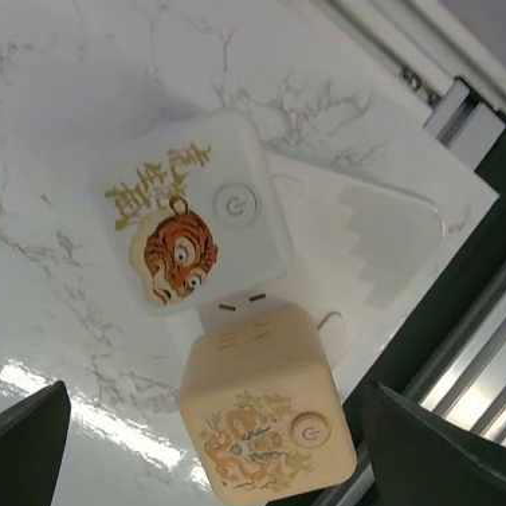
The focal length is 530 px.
So is the tan cube left of the fingers, or right of them? Right.
i need the depth for the tan cube
(in inches) Round it. 7 inches.
